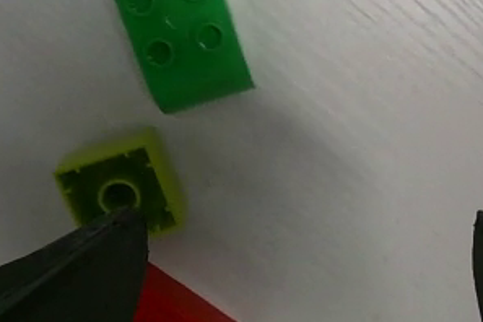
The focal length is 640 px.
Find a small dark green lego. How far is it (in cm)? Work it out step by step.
Position in the image: (173, 7)
Endpoints: (134, 50), (230, 18)
Apparent size = √((230 − 134)² + (50 − 18)²) = 101 px
Real size ≈ 3.0 cm
Depth = focal length × real size ÷ apparent size = 640 × 3.0 ÷ 101 = 19.0 cm
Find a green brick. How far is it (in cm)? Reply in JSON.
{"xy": [122, 171], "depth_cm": 20.3}
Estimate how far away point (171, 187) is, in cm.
21.3
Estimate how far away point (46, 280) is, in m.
0.099
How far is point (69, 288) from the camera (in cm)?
10.7
